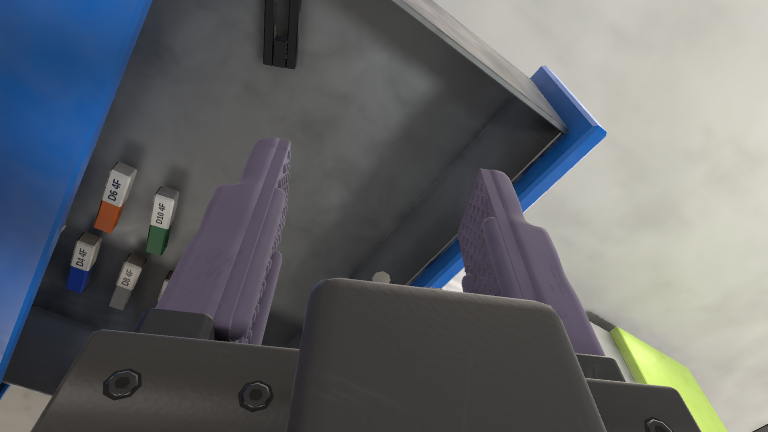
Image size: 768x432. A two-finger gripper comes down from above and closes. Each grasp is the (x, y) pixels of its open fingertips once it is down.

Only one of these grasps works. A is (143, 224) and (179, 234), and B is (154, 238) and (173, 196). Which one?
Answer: A

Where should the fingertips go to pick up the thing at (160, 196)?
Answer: [[144, 212], [182, 224]]

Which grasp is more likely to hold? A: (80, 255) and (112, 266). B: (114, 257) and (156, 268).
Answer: B

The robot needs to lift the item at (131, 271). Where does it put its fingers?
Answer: [[111, 272], [146, 285]]

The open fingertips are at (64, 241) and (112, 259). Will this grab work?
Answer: Yes

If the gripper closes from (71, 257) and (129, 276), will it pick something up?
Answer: No

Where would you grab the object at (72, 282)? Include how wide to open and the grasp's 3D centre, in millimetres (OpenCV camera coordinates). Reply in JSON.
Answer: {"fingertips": [[66, 253], [104, 266]], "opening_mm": 44, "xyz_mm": [-374, 55, 590]}

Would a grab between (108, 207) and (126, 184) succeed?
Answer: No

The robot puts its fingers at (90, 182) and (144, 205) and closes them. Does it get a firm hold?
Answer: Yes

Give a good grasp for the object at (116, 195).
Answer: [[97, 187], [137, 203]]

